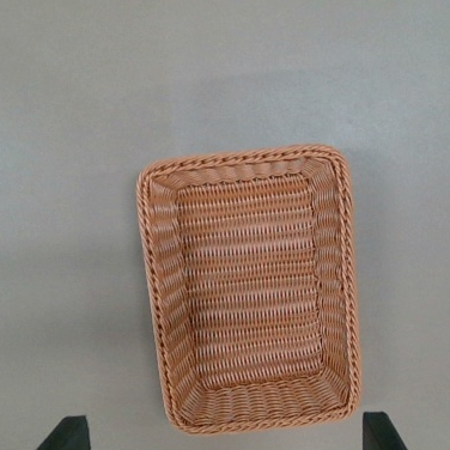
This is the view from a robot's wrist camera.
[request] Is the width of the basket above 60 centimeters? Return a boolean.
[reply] false
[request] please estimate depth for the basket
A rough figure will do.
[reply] 60 centimeters
